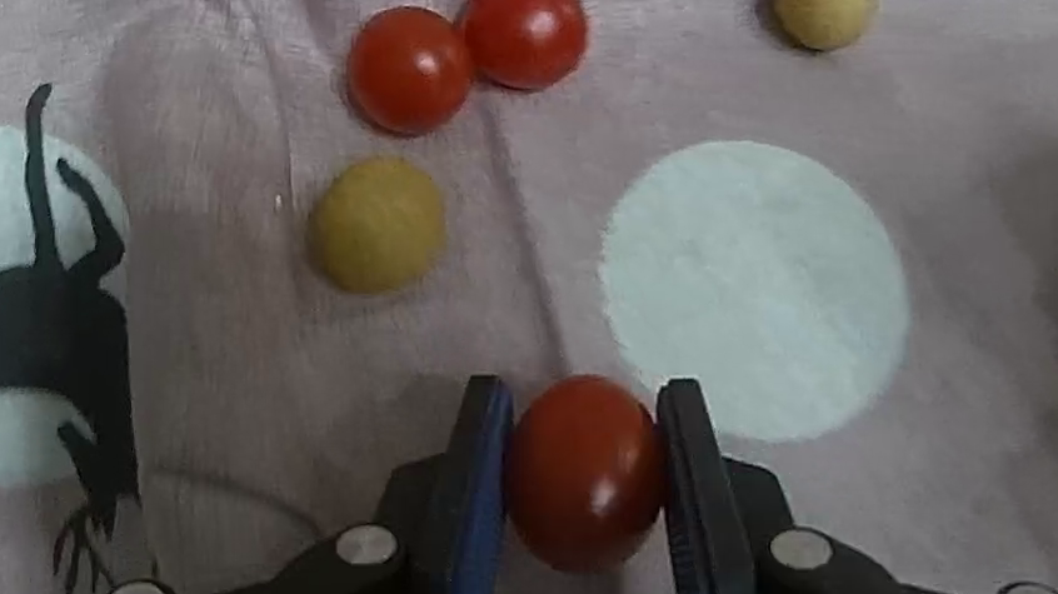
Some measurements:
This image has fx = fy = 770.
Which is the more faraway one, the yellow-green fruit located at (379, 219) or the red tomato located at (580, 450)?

the yellow-green fruit

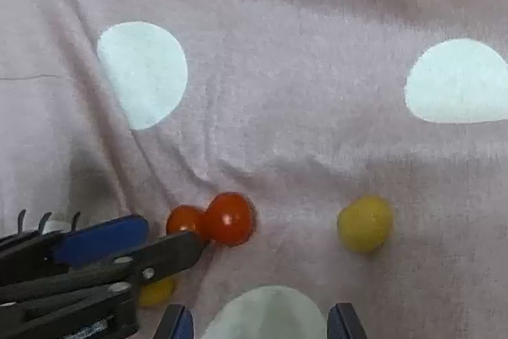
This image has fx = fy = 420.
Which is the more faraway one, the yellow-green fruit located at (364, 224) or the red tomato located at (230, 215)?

the red tomato

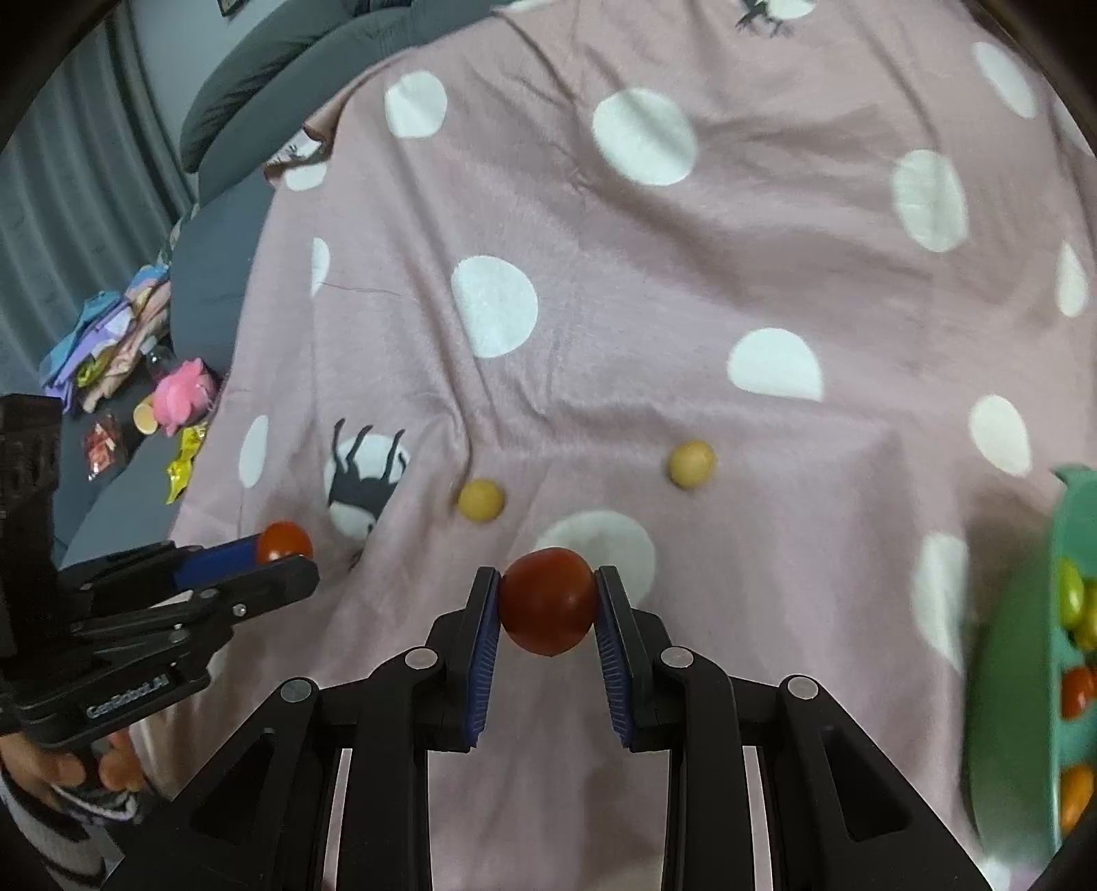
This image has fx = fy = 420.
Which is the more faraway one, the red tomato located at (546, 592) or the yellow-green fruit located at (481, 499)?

the yellow-green fruit

